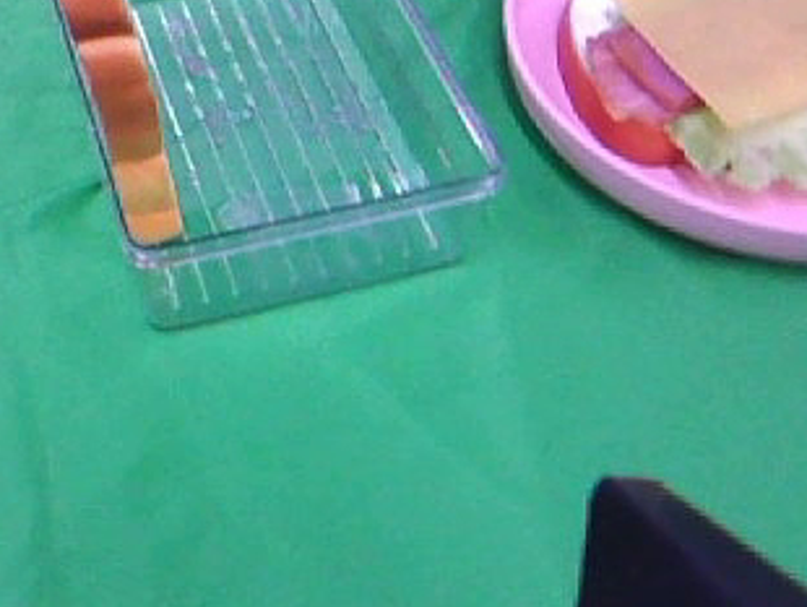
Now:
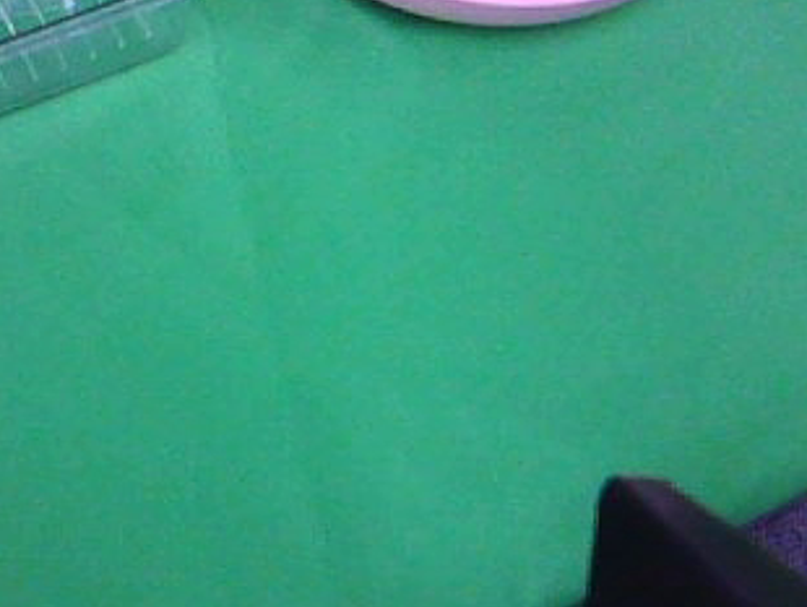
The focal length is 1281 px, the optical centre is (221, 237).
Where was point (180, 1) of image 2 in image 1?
[470, 207]
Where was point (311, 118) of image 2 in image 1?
[594, 334]
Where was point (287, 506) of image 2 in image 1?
out of view
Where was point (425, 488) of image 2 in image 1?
out of view
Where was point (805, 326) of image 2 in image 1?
out of view
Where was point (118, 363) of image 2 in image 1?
[389, 548]
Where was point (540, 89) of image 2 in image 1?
out of view
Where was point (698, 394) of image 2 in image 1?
out of view
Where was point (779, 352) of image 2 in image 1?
out of view
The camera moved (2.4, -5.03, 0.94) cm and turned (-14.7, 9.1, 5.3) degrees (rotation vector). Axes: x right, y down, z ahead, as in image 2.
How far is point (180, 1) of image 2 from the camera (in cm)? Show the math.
Match in image 1: (470, 207)
Lens distortion: small
With the camera's turn undone = (470, 207) rotated by (14.7, -9.1, -5.3) degrees = (249, -142)
Parallax in y = -142 − 1 = -143 px
Pixels from centre = -142 − 237 = -379 px
Depth = (focal length × move down − pixels from centre × move ahead) / parallax = (1281 × (-5.03) − (-379) × 0.94) / (-143) = (-6443.43 − (-356.26)) / (-143) = -6087.17 / (-143) = 42.6 cm
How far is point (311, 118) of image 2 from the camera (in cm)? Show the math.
Match in image 1: (594, 334)
Lens distortion: small
With the camera's turn undone = (594, 334) rotated by (14.7, -9.1, -5.3) degrees = (377, -21)
Parallax in y = -21 − 118 = -139 px
Pixels from centre = -21 − 237 = -258 px
Depth = (focal length × move down − pixels from centre × move ahead) / parallax = (1281 × (-5.03) − (-258) × 0.94) / (-139) = (-6443.43 − (-242.52)) / (-139) = -6200.91 / (-139) = 44.6 cm
